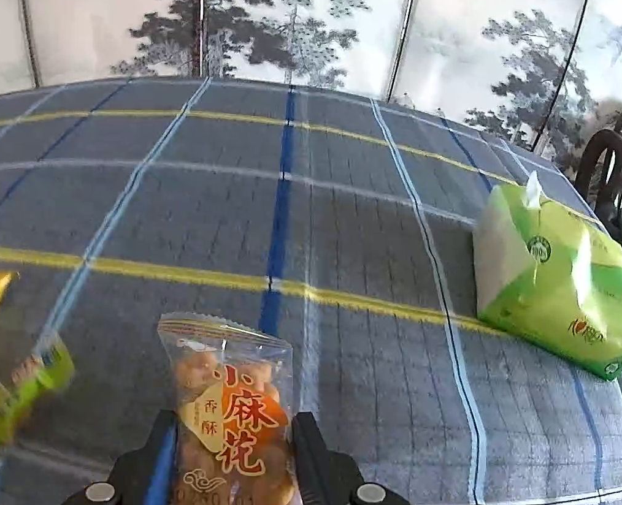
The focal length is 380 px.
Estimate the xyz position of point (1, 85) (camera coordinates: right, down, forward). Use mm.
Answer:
(-851, -560, 757)

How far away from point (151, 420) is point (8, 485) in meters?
0.070

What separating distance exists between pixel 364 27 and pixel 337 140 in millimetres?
681

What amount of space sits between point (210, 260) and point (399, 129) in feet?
0.994

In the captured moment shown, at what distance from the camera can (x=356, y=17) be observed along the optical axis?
2.653 feet

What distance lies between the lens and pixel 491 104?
3.147 ft

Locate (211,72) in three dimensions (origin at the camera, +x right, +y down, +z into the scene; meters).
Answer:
(-0.223, -0.461, 0.850)

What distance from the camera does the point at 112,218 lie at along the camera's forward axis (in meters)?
0.215

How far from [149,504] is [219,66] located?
0.955 metres

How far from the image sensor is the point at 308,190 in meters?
0.271

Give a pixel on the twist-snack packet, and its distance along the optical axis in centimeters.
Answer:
(232,443), 9.1 centimeters

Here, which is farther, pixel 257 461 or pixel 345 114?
pixel 345 114

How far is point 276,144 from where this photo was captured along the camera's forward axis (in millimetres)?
319

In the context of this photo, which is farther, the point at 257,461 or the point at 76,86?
the point at 76,86

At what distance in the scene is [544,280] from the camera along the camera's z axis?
0.185 metres

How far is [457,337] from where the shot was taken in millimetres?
198

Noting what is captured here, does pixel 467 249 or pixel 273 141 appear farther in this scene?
pixel 273 141

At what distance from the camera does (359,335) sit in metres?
0.184
